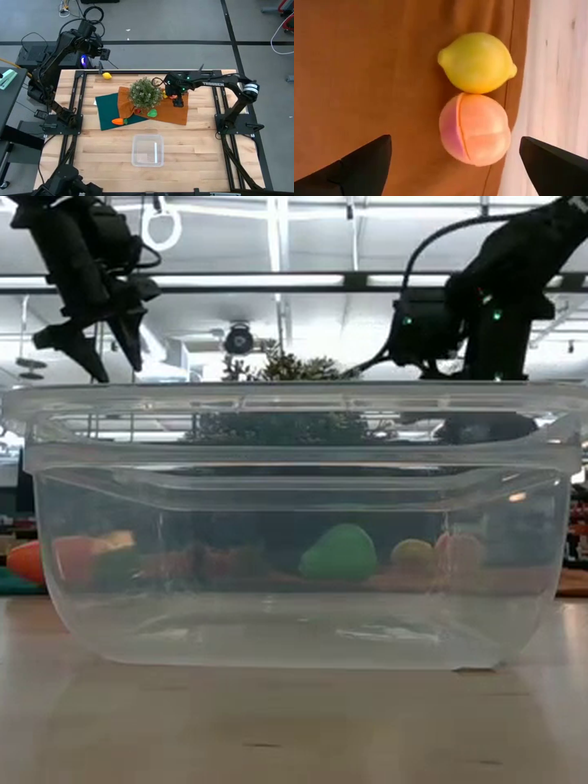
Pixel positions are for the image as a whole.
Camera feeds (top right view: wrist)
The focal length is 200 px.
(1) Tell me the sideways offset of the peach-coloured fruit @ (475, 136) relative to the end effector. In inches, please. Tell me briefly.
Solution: Roughly 0.7in right.
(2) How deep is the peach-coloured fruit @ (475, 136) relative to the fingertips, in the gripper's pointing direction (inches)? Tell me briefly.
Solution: 0.9in ahead.
